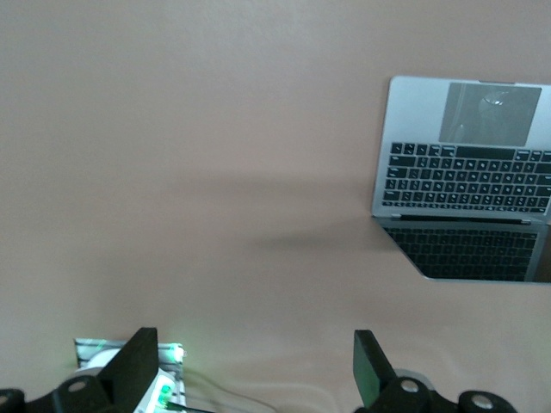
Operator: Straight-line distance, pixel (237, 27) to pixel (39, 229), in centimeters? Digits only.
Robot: 43.8
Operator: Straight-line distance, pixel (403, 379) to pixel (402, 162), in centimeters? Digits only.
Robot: 44.1
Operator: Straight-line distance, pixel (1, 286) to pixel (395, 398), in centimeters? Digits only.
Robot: 69.3
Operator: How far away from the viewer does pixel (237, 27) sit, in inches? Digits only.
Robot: 17.3
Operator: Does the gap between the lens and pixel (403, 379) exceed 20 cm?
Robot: no
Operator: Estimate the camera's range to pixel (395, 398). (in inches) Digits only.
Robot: 3.9
